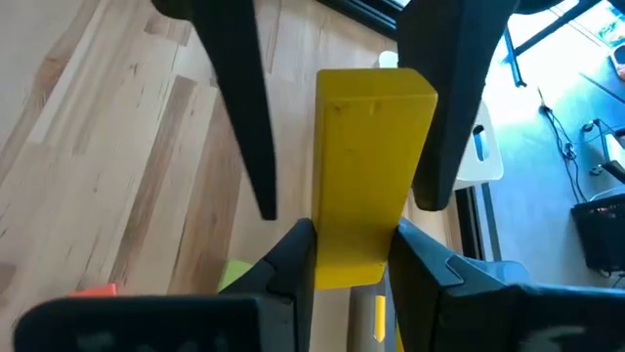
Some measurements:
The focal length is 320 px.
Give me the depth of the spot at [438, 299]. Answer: The spot at [438, 299] sits about 6.2 cm away.
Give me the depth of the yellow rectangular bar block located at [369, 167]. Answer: The yellow rectangular bar block located at [369, 167] sits about 8.1 cm away.
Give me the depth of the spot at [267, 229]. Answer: The spot at [267, 229] sits about 32.6 cm away.
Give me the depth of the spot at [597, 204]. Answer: The spot at [597, 204] sits about 234.8 cm away.
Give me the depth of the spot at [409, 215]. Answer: The spot at [409, 215] sits about 42.7 cm away.
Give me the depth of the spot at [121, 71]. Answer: The spot at [121, 71] sits about 31.2 cm away.
